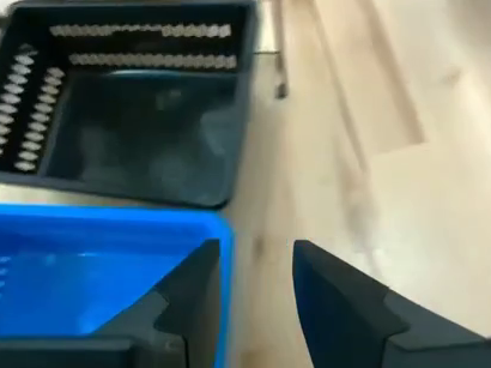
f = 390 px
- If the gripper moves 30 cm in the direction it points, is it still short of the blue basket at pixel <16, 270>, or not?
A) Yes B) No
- B
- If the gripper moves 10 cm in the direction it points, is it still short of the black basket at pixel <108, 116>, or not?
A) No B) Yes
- B
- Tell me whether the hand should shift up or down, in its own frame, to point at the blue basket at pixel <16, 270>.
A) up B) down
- B
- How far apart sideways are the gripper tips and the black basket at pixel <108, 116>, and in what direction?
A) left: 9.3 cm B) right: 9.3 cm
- A
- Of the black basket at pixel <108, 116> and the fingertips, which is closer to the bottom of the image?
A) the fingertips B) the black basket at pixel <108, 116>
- A
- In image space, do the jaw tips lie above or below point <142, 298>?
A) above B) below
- A
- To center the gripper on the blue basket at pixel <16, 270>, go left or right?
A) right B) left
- B
